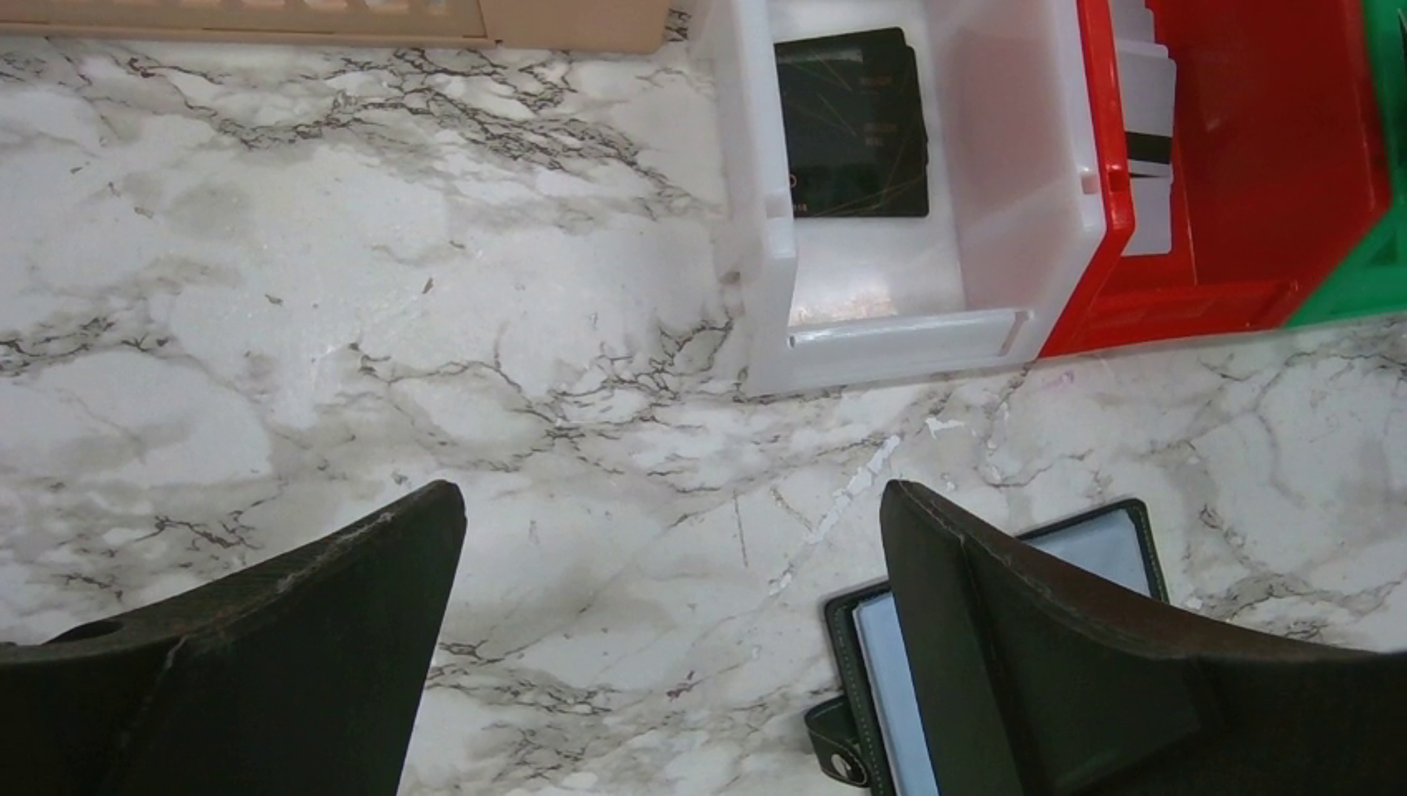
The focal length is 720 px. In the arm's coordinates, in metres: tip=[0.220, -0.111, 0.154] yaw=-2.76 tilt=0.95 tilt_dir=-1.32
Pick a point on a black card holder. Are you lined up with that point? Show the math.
Black card holder: at (842, 720)
Going straight down, the gripper lands at: (626, 478)
Gap right in the picture: about 0.089 m
Gap up in the picture: about -0.101 m
Picture right, in the arm's axes = (cos(yaw), sin(yaw)) = (cos(-2.76), sin(-2.76)) = (-0.928, -0.372)
Picture up, in the arm's axes = (-sin(yaw), cos(yaw)) = (0.372, -0.928)
Move = gap right * picture right + gap up * picture up = 0.089 * (-0.928, -0.372) + (-0.101) * (0.372, -0.928) = (-0.120, 0.061) m
Target = tip + move = (0.220, -0.111) + (-0.120, 0.061) = (0.100, -0.050) m
Length of the move = sqrt((-0.120)^2 + 0.061^2) = 0.135 m
Lined up (within 0.02 m)? 0.135 >= 0.02, so no
